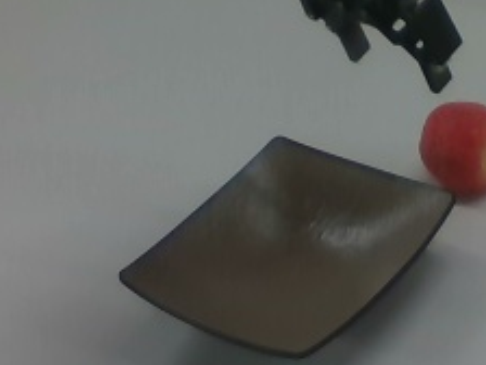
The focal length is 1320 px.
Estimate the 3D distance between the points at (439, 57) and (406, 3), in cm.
5.0
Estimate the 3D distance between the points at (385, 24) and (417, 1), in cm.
4.4
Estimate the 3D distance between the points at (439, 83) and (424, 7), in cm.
8.6
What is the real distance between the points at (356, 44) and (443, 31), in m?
0.120
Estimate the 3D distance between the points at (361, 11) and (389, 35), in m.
0.029
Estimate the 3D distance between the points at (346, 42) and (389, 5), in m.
0.110
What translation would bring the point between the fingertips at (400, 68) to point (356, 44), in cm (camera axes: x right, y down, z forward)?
-3.6, -2.0, 1.8
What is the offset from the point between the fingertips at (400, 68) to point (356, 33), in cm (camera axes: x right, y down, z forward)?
-3.6, -2.9, 1.5
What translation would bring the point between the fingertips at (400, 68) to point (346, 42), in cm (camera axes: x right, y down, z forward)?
-4.5, -2.2, 0.8
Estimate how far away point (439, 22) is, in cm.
99.2
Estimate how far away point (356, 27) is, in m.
1.099
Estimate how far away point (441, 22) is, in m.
0.994
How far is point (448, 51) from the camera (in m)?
1.006
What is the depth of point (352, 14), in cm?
104.2
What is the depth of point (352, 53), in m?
1.104
